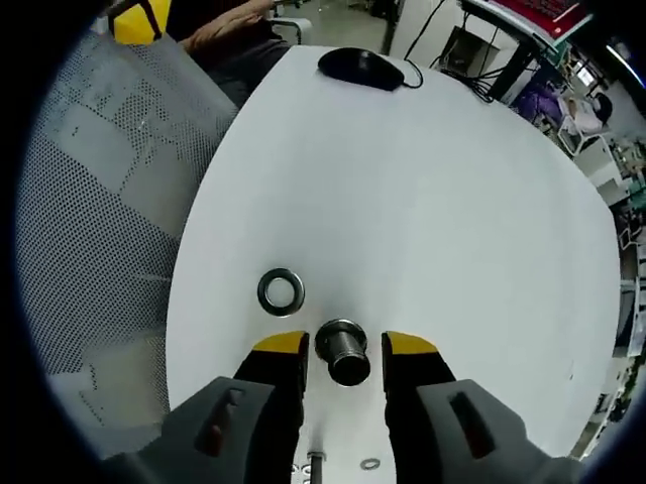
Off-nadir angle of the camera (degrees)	13
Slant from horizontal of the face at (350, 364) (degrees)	5
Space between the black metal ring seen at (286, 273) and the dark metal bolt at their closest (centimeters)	2.4
